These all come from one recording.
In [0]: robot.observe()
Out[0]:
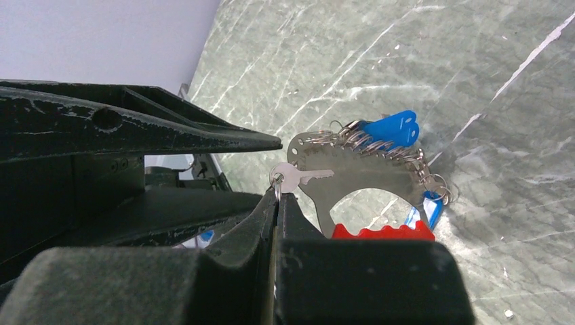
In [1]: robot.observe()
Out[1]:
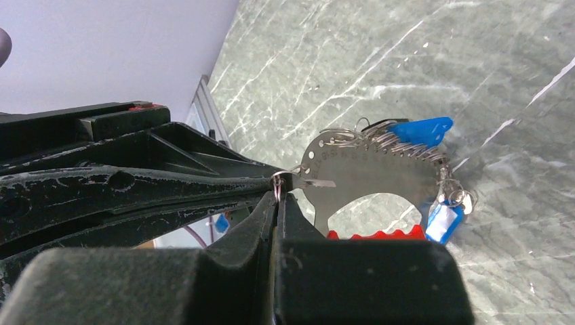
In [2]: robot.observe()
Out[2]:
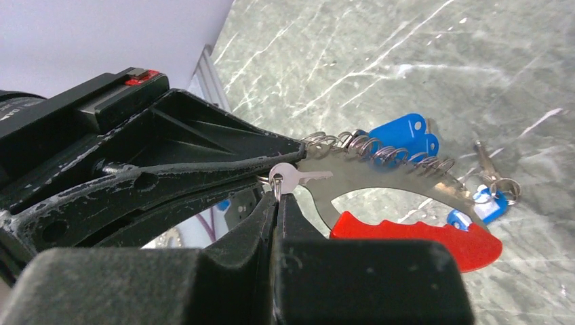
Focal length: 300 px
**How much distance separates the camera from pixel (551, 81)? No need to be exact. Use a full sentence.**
Relative to the camera, pixel (551, 81) sits at a depth of 8 inches.

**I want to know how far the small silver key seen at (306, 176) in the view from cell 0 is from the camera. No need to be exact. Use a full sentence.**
Relative to the camera, the small silver key seen at (306, 176) in the view from cell 0 sits at a depth of 7 inches.

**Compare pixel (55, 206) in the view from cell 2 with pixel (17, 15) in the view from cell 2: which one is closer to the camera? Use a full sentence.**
Comparing pixel (55, 206) in the view from cell 2 and pixel (17, 15) in the view from cell 2, the smaller distance from the camera belongs to pixel (55, 206) in the view from cell 2.

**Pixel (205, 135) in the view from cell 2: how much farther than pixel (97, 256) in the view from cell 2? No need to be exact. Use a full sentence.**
Along the optical axis, pixel (205, 135) in the view from cell 2 is offset behind pixel (97, 256) in the view from cell 2 by 5 inches.

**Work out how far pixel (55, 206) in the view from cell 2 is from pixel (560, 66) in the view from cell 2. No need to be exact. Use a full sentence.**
The straight-line distance between pixel (55, 206) in the view from cell 2 and pixel (560, 66) in the view from cell 2 is 11 inches.

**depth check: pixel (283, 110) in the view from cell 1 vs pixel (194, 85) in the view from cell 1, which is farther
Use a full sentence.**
Given pixel (283, 110) in the view from cell 1 and pixel (194, 85) in the view from cell 1, the farther one from the lens is pixel (194, 85) in the view from cell 1.

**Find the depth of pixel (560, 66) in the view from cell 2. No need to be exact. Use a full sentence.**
Measured from the camera, pixel (560, 66) in the view from cell 2 is 8 inches away.

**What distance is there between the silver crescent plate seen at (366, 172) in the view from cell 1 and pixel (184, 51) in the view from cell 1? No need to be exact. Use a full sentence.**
The direct distance between the silver crescent plate seen at (366, 172) in the view from cell 1 and pixel (184, 51) in the view from cell 1 works out to 22 inches.

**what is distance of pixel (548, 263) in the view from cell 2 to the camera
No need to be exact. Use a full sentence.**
Along the camera's viewing axis, pixel (548, 263) in the view from cell 2 is 8 inches out.

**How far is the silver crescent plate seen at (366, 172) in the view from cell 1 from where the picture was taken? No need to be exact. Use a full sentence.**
The silver crescent plate seen at (366, 172) in the view from cell 1 lies at roughly 7 inches from the camera.

